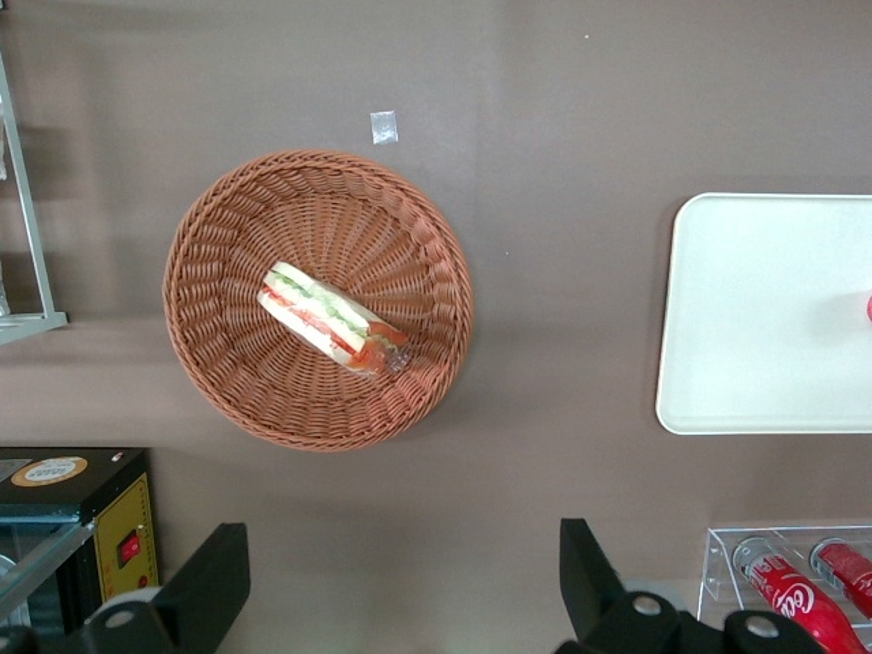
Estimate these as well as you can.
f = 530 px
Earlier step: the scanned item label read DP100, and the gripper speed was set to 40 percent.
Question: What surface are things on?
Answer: A plain grey-brown surface

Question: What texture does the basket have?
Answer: It has a woven wicker texture.

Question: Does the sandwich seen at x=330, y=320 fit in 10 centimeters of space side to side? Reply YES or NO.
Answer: YES

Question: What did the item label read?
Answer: The item label read DP100.

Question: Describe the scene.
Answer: A round wicker basket holding a wrapped sandwich sits on a plain grey-brown surface, with a pale tray to its right. A black and yellow machine is at the lower left, and red bottles lie in a clear holder at the lower right. Black gripper parts show along the bottom edge.

